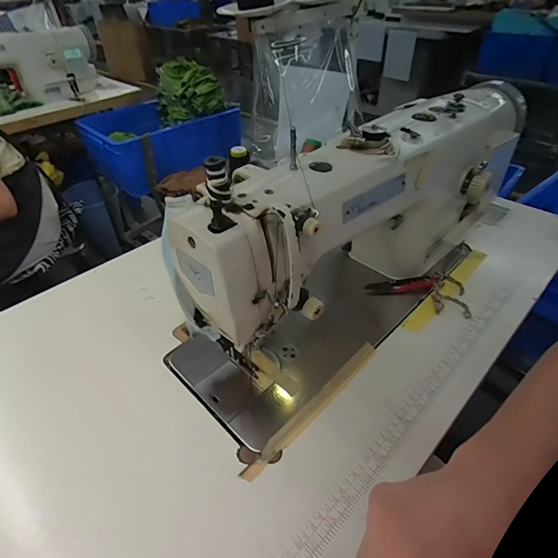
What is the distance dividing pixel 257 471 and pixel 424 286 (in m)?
0.351

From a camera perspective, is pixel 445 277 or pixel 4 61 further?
pixel 4 61

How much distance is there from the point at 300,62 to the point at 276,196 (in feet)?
1.957

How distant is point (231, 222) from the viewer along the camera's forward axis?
28.6cm

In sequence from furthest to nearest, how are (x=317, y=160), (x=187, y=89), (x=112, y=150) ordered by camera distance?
(x=187, y=89)
(x=112, y=150)
(x=317, y=160)

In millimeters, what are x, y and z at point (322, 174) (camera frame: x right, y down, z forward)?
(41, -98, 350)

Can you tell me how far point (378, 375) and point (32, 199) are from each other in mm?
1156

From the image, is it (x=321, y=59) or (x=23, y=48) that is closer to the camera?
(x=321, y=59)

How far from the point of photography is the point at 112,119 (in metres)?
1.681

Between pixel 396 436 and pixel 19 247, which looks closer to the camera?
pixel 396 436

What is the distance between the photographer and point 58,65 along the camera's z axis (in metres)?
1.527

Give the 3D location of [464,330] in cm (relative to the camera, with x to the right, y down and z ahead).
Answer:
(24.7, 6.9, 49.4)

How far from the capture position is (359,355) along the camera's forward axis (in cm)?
46.5

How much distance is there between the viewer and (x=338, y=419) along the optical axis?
39.6cm

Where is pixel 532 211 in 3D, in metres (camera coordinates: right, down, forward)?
(0.497, -0.133, 0.730)

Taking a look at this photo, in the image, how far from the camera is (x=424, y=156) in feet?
1.395

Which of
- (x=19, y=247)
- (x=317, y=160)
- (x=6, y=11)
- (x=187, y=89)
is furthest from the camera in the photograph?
(x=6, y=11)

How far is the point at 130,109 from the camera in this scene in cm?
169.1

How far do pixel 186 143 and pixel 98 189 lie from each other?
60.5cm

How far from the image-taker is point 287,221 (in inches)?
10.22

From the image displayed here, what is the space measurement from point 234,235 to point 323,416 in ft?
0.756

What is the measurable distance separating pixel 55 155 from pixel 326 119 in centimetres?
176.0

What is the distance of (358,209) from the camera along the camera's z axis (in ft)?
1.199
